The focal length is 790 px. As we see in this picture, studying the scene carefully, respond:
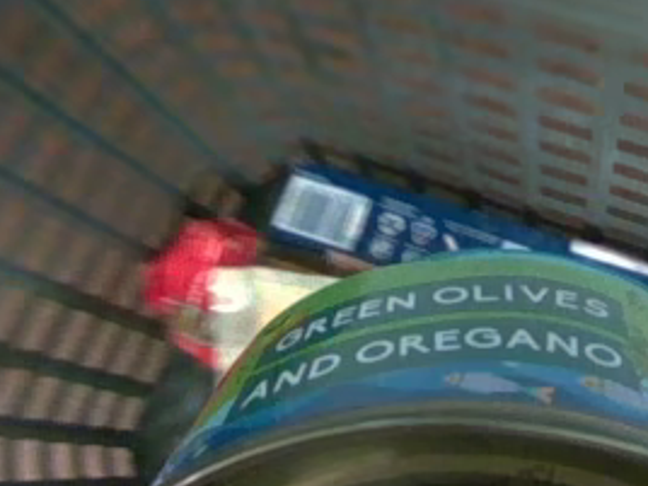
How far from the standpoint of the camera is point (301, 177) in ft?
1.423

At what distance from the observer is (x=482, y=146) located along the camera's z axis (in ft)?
1.222

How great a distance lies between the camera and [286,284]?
0.409 metres

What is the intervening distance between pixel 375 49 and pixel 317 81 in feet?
0.194

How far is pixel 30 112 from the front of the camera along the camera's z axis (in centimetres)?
36.4

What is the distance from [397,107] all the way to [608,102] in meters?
0.115

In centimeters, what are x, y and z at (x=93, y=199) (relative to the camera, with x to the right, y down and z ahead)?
(-10.9, -2.1, 41.1)

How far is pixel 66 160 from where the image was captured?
38.9 cm

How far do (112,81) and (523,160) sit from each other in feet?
0.643

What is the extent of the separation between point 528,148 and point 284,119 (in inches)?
5.69

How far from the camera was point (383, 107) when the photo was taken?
15.08 inches

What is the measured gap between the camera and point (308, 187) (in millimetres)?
429

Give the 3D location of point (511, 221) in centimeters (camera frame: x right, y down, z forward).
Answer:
(9.7, -1.1, 39.6)

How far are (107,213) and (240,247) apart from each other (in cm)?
6.7

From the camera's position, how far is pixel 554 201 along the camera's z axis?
38.8cm

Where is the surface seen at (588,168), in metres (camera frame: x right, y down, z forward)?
(0.121, -0.034, 0.343)

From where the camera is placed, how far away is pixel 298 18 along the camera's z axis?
1.130 ft
